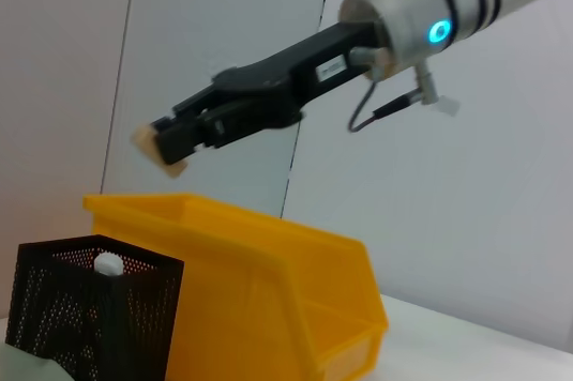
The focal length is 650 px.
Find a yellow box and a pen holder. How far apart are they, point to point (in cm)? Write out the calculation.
Yellow box: pixel (281, 323), depth: about 42.5 cm
Pen holder: pixel (97, 323), depth: about 35.2 cm
Gap across the image: about 10.5 cm
Depth gap = 42.5 - 35.2 = 7.3 cm
Distance = sqrt(gap across the image^2 + depth gap^2) = sqrt(10.5^2 + 7.3^2) = 12.8 cm
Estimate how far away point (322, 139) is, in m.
0.943
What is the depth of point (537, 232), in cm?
82.2
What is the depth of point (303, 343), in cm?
41.7
